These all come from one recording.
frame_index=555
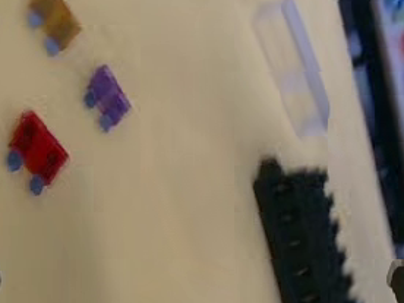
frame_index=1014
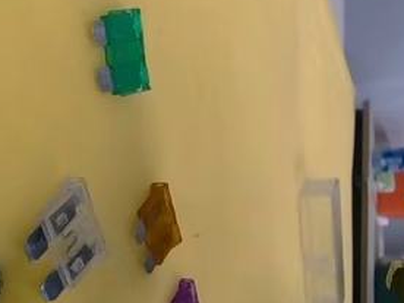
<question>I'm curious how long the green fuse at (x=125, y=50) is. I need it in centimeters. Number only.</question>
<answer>1.9</answer>
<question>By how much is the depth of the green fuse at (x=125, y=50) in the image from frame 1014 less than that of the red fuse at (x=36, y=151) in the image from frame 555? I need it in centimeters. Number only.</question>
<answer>3.0</answer>
